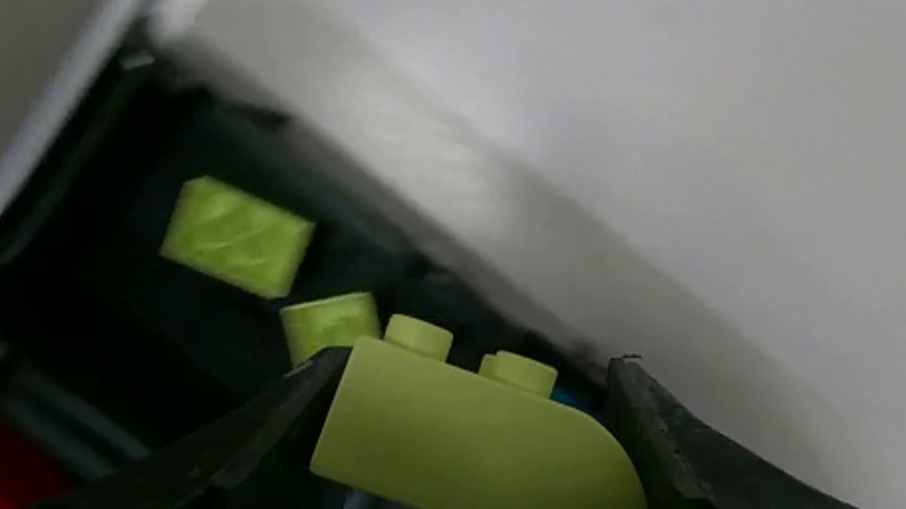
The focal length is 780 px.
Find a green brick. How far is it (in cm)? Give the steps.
Pixel: (231, 237)
Opposite edges: (176, 212), (297, 264)
Span in pixels = √((297 − 176)² + (264 − 212)²) = 132 px
Actual span ≈ 5.1 cm
Distance = focal length × actual span / span in pixels = 780 × 5.1 / 132 = 30.1 cm
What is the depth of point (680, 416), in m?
0.112
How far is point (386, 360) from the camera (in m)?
0.113
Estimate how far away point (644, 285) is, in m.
0.326
